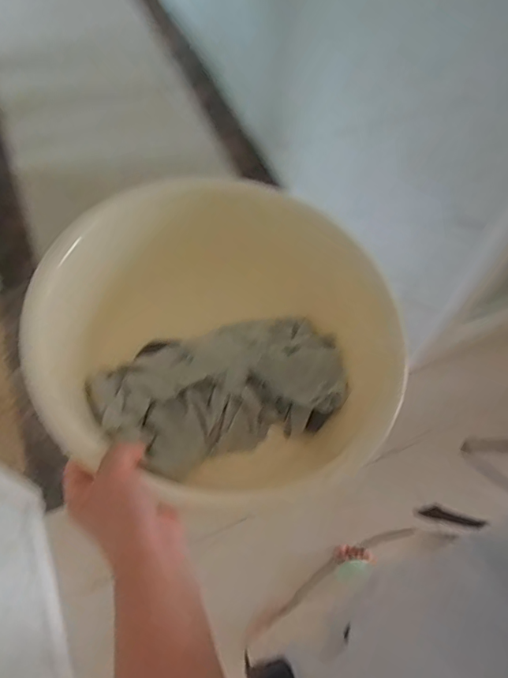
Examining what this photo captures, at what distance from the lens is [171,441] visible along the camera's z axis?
49.0cm

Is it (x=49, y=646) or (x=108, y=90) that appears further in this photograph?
(x=108, y=90)

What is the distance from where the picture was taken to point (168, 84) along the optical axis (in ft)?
6.300

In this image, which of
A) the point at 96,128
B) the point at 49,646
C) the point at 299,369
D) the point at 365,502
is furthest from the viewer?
the point at 96,128

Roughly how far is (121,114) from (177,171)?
0.334m

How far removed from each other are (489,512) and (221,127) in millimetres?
1655

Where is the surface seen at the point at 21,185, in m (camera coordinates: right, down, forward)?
(-1.145, -0.753, 2.362)

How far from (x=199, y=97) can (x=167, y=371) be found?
1722 mm

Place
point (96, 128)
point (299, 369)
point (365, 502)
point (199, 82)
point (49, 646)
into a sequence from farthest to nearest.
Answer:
point (96, 128) → point (199, 82) → point (365, 502) → point (49, 646) → point (299, 369)

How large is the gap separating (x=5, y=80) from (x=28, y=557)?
2009 mm

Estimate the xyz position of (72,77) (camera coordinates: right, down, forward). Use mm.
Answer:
(-777, -1120, 2051)

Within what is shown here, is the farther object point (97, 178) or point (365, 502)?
point (97, 178)

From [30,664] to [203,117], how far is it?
1.862 m

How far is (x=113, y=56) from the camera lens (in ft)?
6.476

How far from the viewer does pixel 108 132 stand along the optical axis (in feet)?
7.177

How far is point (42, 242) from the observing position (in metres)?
2.529

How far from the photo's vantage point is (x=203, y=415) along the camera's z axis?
50.9 centimetres

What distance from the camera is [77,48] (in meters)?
1.998

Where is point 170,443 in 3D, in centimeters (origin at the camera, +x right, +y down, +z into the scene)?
(-8.4, 10.7, 48.9)

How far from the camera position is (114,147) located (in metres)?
2.241

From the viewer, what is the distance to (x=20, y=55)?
201.1cm

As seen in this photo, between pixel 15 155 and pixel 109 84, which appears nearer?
pixel 109 84

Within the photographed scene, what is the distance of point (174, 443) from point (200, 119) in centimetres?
179.2
